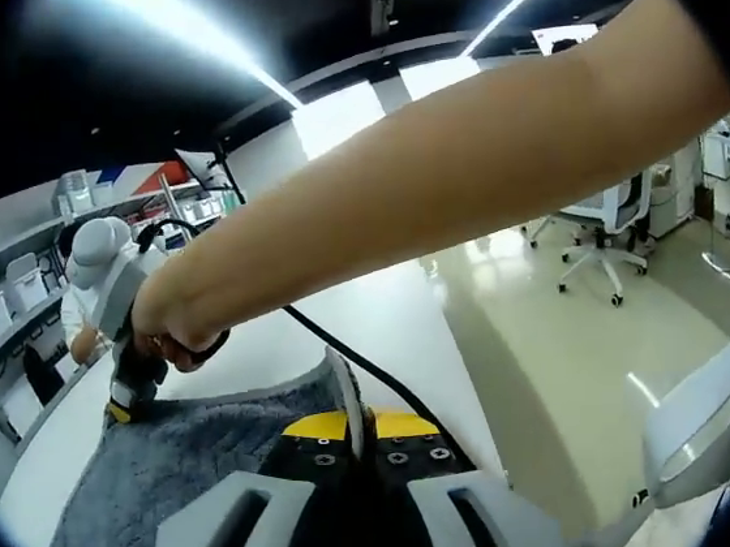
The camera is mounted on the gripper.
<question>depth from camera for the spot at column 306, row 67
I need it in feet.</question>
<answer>The camera is 11.0 feet from the spot at column 306, row 67.</answer>
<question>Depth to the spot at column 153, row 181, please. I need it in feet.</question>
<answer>Maybe 10.0 feet.</answer>
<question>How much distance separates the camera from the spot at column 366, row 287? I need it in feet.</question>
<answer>I'd estimate 0.9 feet.</answer>
